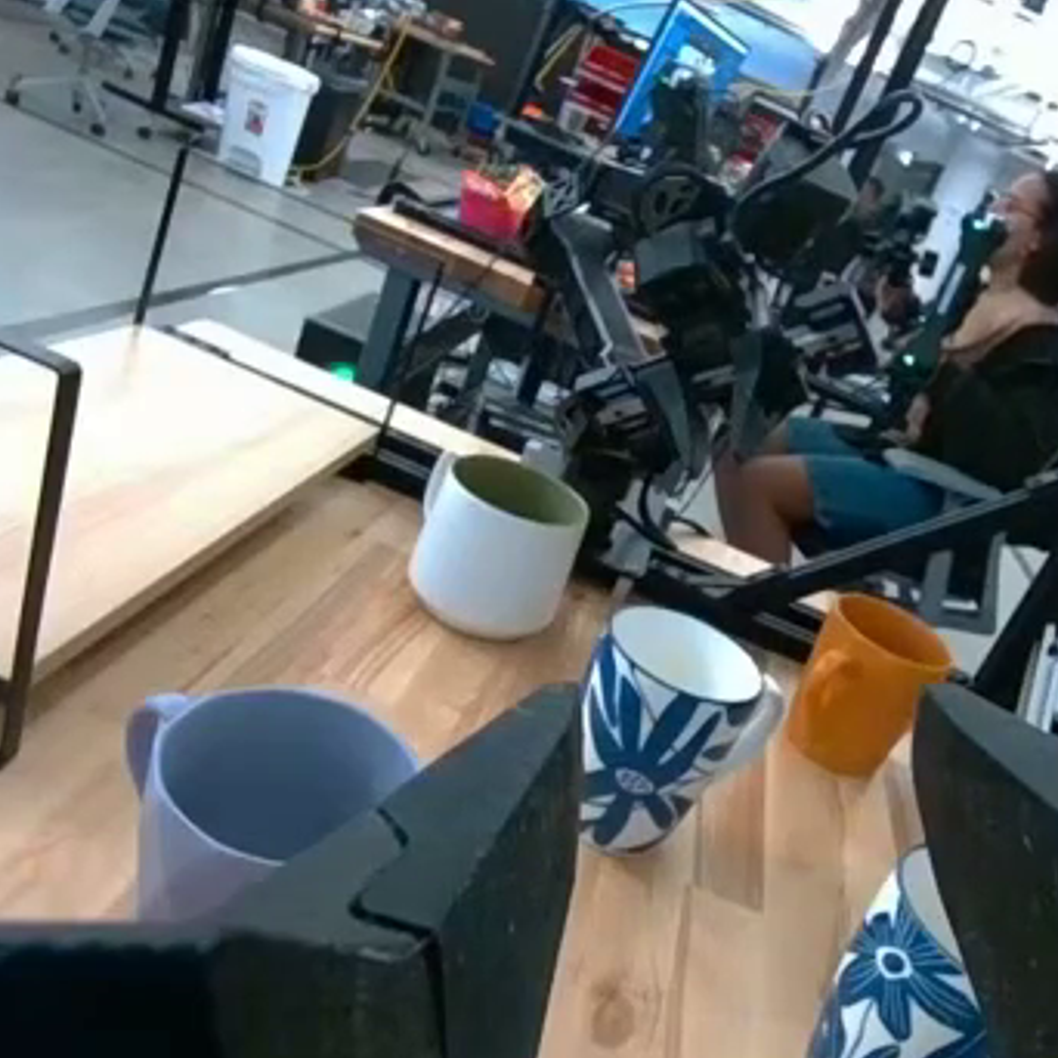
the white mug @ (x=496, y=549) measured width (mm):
93
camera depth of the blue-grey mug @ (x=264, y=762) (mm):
366
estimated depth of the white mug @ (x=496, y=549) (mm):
621
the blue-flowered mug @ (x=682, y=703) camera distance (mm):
445
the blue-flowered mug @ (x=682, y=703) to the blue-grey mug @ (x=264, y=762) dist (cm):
17
